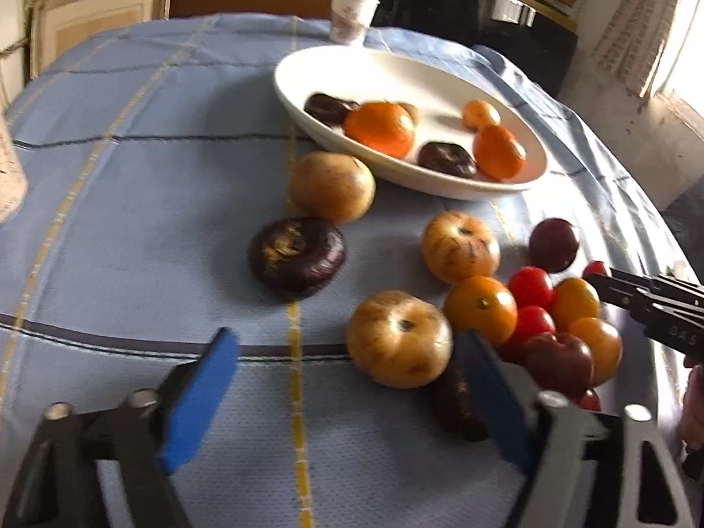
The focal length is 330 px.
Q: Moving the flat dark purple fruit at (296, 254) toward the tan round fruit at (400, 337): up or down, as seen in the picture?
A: down
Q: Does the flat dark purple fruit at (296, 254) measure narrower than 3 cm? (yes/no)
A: no
